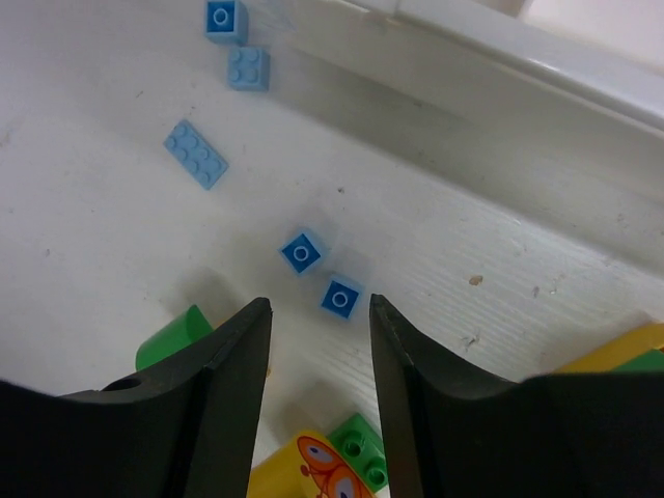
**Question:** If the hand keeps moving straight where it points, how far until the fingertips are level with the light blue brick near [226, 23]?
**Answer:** 109 mm

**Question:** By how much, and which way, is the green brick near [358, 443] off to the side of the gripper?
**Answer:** Right by 16 mm

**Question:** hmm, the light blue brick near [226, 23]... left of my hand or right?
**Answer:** Left

